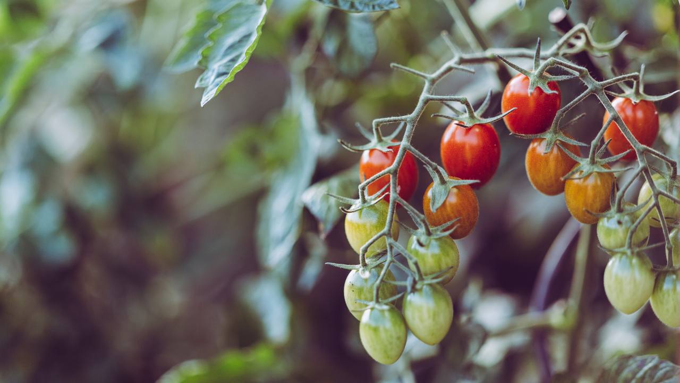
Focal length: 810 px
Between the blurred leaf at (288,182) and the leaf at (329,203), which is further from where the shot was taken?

blurred leaf

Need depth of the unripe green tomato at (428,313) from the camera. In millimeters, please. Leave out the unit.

348

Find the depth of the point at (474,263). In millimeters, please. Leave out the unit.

672

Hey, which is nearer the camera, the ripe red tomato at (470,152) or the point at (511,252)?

ripe red tomato at (470,152)

